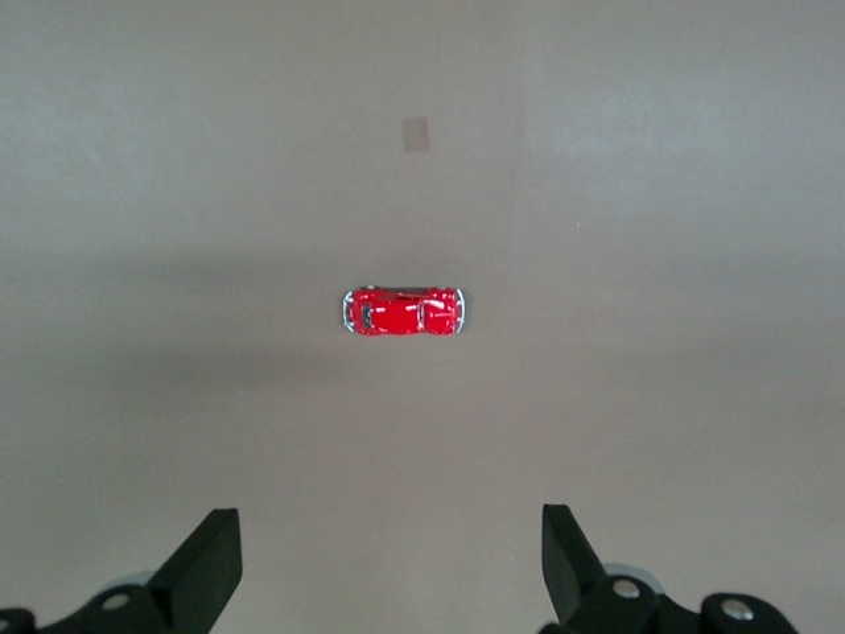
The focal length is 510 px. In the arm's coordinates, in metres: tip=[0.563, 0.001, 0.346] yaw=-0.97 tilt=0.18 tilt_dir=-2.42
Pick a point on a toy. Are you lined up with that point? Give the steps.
Toy: at (403, 312)
Going straight down, the gripper lands at: (407, 294)
Error right in the image ≈ -0.004 m
Error up in the image ≈ -0.015 m
Image right, in the arm's axes = (cos(yaw), sin(yaw)) = (cos(-0.97), sin(-0.97)) = (0.565, -0.825)
Image up, in the arm's axes = (-sin(yaw), cos(yaw)) = (0.825, 0.565)
Move = error right × image right + error up × image up = -0.004 × (0.565, -0.825) + (-0.015) × (0.825, 0.565) = (-0.015, -0.005) m
New position = tip + move = (0.563, 0.001) + (-0.015, -0.005) = (0.548, -0.004) m
Distance to move = √((-0.015)² + (-0.005)²) = 0.016 m
Lined up (within 0.02 m)? 0.016 < 0.02, so yes
